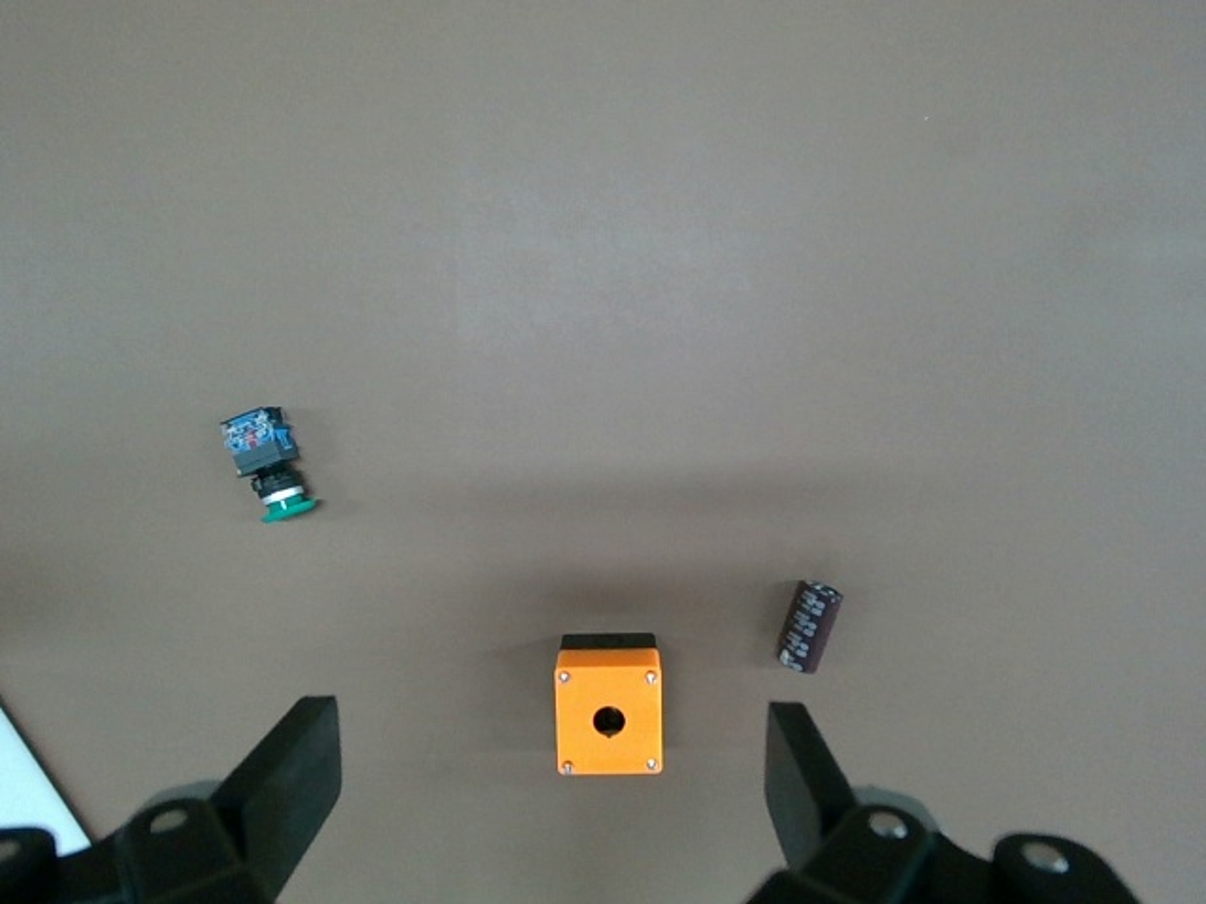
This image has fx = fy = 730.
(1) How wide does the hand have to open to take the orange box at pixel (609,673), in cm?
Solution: 7.1
